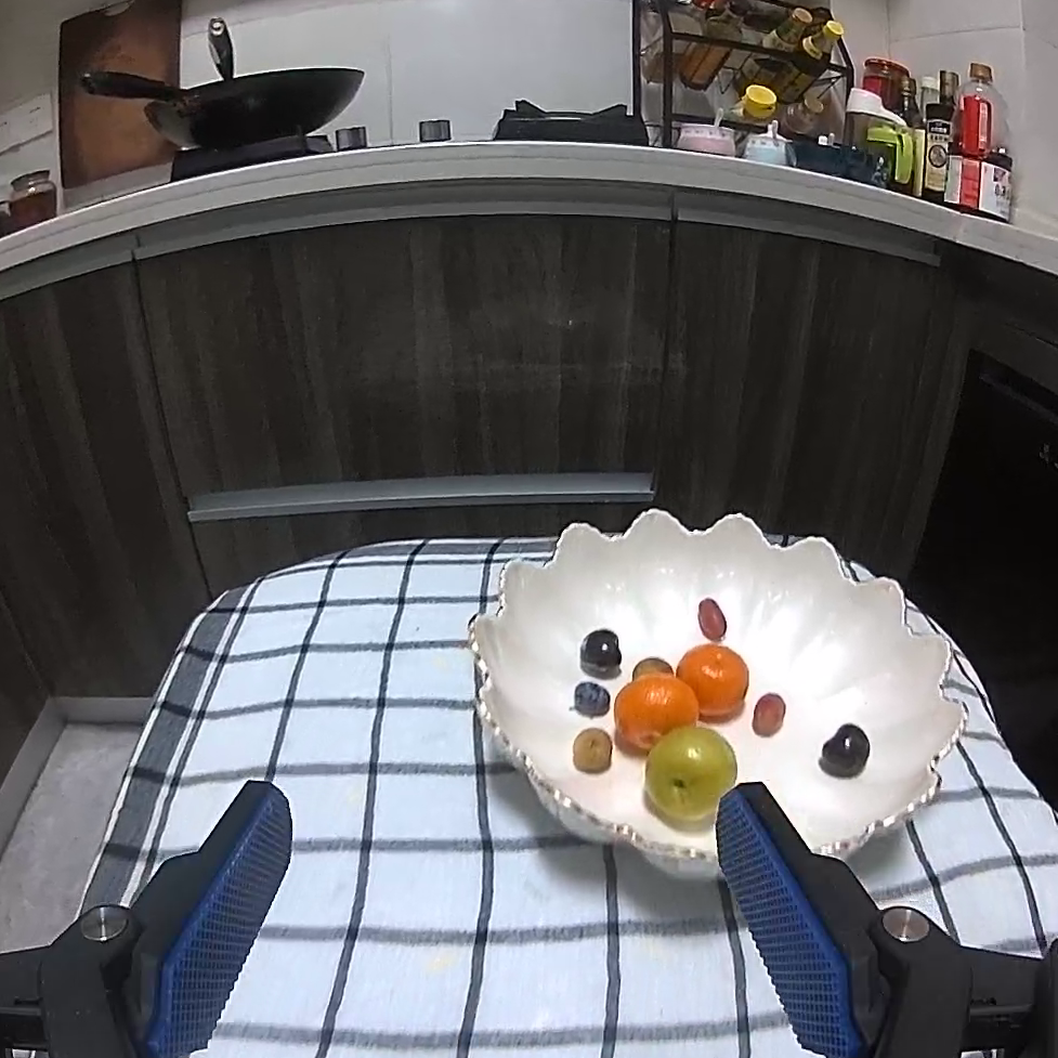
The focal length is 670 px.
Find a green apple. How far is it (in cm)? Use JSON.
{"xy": [688, 770], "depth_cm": 30.9}
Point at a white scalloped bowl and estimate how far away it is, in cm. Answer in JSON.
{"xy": [821, 638], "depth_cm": 41.8}
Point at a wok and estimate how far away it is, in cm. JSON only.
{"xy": [243, 110], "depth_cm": 64.4}
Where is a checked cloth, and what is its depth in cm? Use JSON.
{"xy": [496, 1049], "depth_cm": 24.0}
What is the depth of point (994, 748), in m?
0.346
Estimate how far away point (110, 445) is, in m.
0.715
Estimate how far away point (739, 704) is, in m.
0.378
